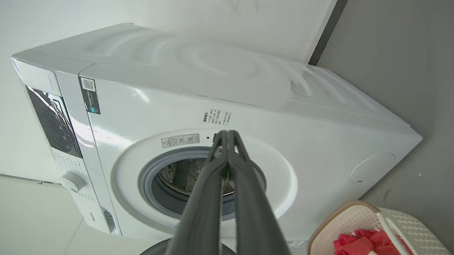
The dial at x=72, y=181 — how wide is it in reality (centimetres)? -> 5.5 cm
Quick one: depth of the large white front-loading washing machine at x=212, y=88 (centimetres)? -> 32.8 cm
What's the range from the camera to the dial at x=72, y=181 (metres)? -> 0.410 m
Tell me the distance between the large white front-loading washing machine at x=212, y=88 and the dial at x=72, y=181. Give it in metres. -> 0.411 m
